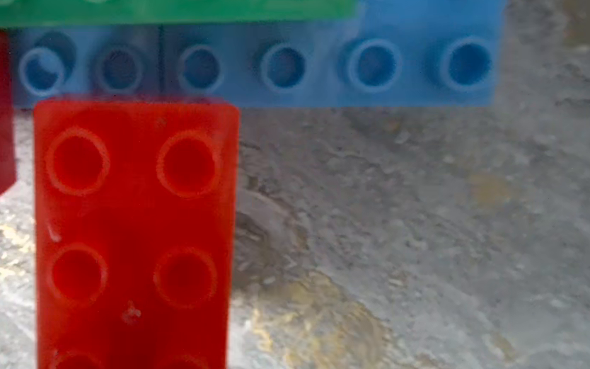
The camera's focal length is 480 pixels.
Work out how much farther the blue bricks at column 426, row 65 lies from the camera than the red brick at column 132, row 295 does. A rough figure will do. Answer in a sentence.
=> Measured from the camera, the blue bricks at column 426, row 65 sit behind the red brick at column 132, row 295 by 1 in.
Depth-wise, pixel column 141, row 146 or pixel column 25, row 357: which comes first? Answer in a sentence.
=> When pixel column 141, row 146 and pixel column 25, row 357 are compared by distance to the camera, the closer is pixel column 141, row 146.
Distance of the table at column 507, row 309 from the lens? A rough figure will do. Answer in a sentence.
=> The picture puts the table at column 507, row 309 at a depth of 6 in.
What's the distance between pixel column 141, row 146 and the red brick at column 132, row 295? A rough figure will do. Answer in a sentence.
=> The segment joining pixel column 141, row 146 and the red brick at column 132, row 295 has a length of 1 in.
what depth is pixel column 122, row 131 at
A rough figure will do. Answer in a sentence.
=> The camera is separated from pixel column 122, row 131 by 3 in.
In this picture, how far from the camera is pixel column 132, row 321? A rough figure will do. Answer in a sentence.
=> From where the picture was taken, pixel column 132, row 321 is about 3 in away.
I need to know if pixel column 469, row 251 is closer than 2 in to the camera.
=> No.
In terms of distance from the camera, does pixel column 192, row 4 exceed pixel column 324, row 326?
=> No.
